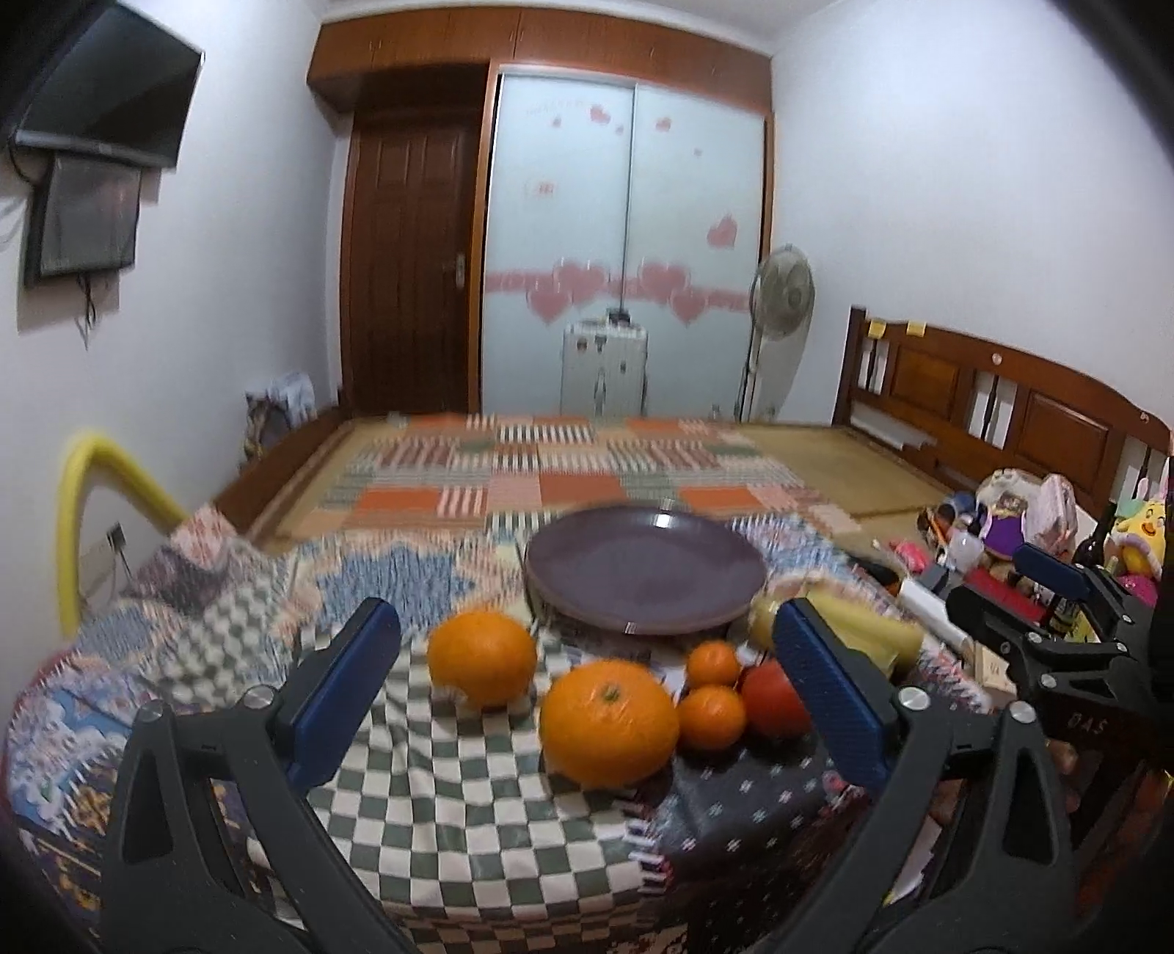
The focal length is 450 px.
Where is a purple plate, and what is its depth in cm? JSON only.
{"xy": [650, 571], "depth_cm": 36.5}
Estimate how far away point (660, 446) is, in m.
1.279
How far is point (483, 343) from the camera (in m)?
2.145
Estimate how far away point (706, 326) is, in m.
2.274
